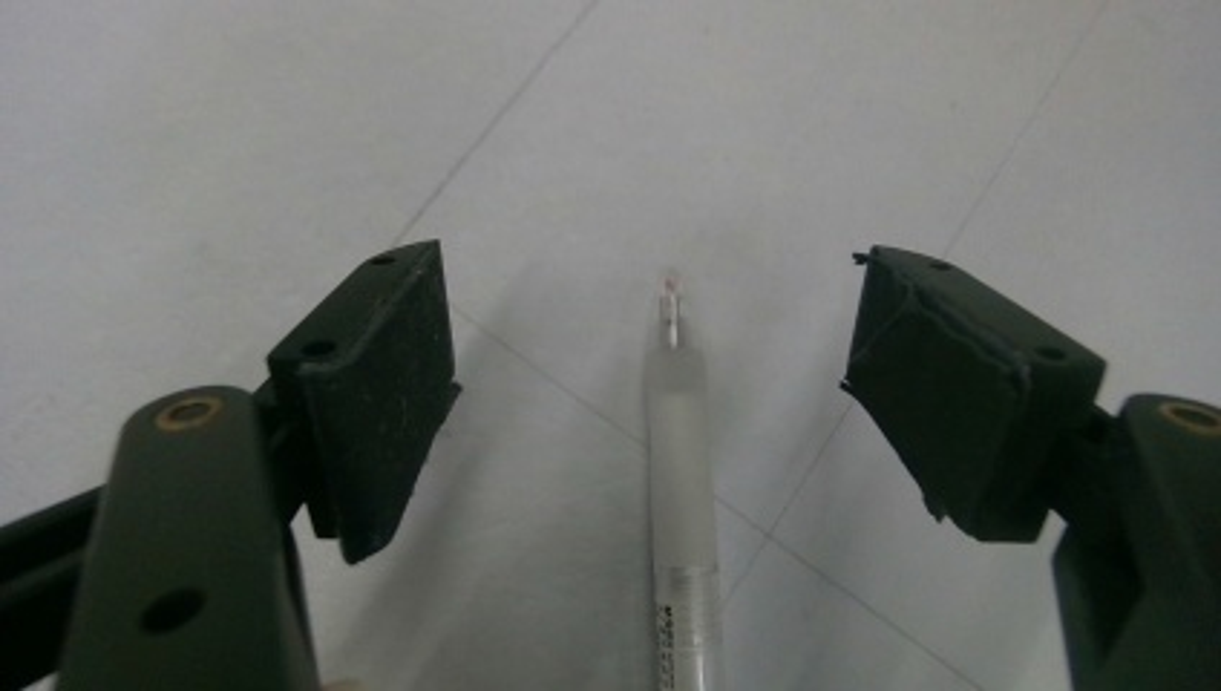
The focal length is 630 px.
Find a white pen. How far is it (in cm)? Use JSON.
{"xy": [683, 580], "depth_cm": 11.5}
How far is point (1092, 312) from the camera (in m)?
0.131
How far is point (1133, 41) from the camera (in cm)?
13.9
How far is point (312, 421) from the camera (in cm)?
7.4
